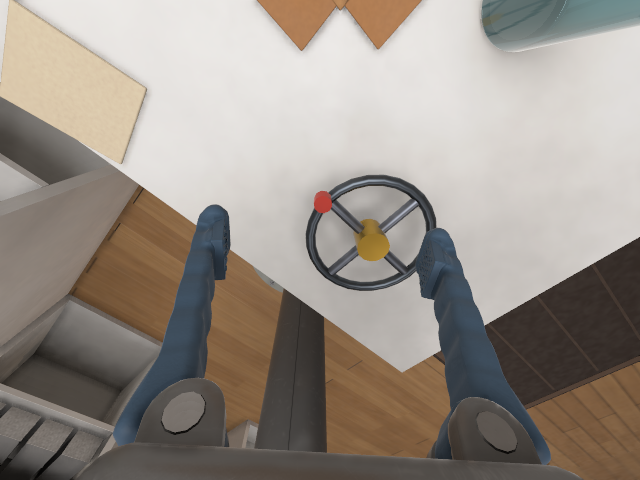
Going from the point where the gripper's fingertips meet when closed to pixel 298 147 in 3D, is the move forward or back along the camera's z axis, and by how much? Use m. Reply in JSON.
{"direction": "forward", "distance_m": 0.142}

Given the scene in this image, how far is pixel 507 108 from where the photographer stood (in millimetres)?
299

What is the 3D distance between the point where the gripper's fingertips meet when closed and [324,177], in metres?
0.18

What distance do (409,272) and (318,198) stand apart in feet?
0.51

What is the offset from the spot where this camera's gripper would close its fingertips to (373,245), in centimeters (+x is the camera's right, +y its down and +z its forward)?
(5.4, 0.8, 11.3)

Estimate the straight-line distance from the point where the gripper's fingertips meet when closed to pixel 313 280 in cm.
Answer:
24.7

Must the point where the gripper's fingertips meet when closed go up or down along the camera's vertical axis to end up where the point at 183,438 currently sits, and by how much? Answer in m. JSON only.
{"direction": "down", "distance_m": 0.045}

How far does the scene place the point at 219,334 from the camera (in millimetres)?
1549

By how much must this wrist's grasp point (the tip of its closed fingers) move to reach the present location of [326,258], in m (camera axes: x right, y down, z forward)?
(0.005, 0.029, 0.218)

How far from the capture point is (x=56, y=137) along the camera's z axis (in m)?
1.00

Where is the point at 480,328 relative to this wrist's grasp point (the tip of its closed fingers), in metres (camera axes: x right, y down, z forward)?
(0.058, 0.036, -0.074)

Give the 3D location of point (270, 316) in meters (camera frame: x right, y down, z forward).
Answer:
(-0.278, 0.429, 1.481)

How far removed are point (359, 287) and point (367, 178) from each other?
0.14 m

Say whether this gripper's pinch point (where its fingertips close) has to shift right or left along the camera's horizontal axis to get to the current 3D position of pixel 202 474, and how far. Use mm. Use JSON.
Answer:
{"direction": "left", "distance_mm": 24}

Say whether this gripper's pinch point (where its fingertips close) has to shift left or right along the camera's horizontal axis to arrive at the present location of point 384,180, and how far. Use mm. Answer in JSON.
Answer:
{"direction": "right", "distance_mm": 61}

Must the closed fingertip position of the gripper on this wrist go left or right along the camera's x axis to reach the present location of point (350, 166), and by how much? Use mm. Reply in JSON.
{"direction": "right", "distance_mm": 34}

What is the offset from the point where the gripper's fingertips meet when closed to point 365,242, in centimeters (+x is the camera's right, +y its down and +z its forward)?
(4.5, 0.5, 11.1)

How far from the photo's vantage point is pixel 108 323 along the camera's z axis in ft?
4.80

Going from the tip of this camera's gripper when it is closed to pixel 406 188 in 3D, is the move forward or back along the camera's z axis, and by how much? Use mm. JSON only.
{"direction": "forward", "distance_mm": 97}

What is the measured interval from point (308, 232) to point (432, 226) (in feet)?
0.46
